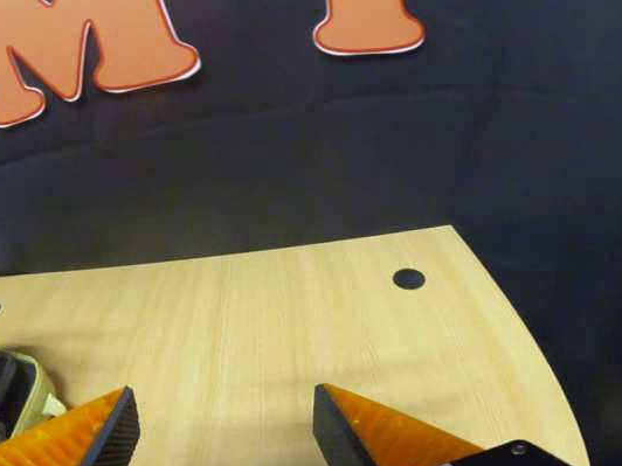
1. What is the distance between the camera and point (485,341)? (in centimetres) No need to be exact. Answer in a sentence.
Point (485,341) has a depth from the camera of 48 cm.
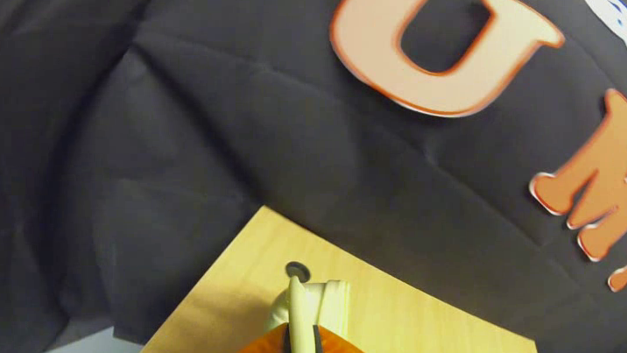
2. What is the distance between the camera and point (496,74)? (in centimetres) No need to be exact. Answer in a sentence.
Point (496,74) has a depth from the camera of 31 cm.
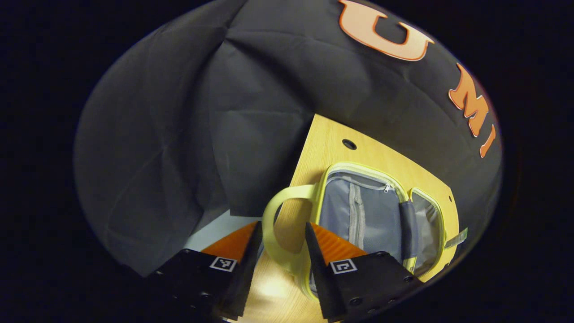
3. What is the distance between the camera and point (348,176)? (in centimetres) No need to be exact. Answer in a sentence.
Point (348,176) has a depth from the camera of 27 cm.
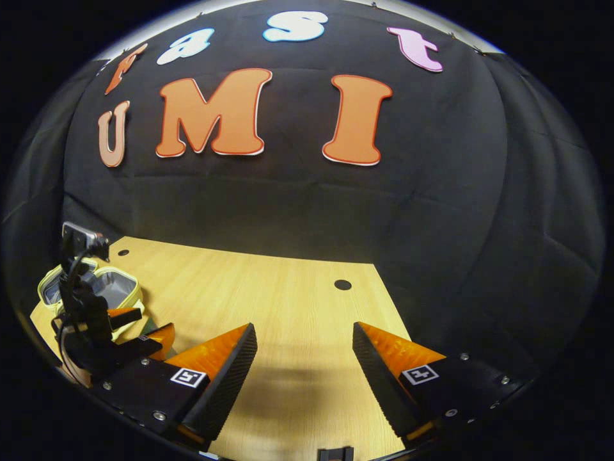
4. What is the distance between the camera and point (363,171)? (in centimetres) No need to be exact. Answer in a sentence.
Point (363,171) has a depth from the camera of 54 cm.
